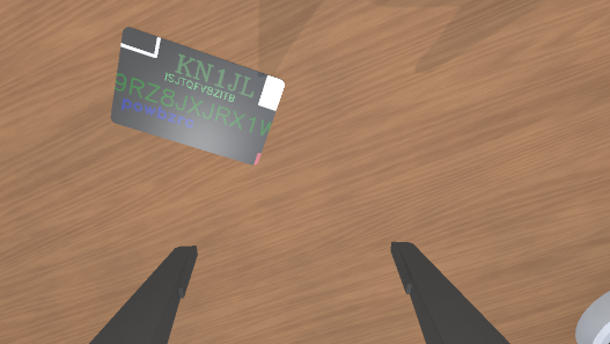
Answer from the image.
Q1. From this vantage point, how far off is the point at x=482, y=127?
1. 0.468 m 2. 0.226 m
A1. 2. 0.226 m

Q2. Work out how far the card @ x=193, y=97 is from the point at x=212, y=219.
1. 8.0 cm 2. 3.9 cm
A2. 1. 8.0 cm

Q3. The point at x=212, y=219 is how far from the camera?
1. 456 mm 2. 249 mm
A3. 2. 249 mm

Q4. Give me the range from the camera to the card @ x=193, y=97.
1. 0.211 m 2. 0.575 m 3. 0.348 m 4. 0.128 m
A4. 1. 0.211 m

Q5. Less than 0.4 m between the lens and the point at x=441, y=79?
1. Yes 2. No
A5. 1. Yes

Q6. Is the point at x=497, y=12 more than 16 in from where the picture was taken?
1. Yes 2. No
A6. 2. No

